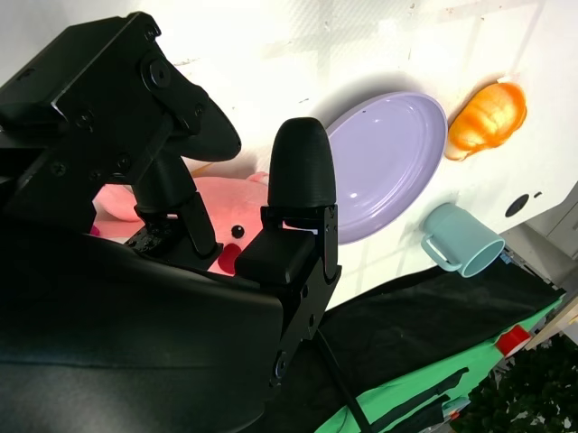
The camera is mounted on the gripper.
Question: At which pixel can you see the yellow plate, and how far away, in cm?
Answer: no yellow plate visible

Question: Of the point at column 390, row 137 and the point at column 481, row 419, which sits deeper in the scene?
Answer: the point at column 481, row 419

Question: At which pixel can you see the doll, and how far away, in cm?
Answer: column 237, row 212, 29.4 centimetres

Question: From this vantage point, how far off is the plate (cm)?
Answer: about 42.0 centimetres

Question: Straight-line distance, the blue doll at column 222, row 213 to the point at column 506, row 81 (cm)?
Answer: no blue doll in this image

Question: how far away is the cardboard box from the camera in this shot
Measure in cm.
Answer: no cardboard box in this image

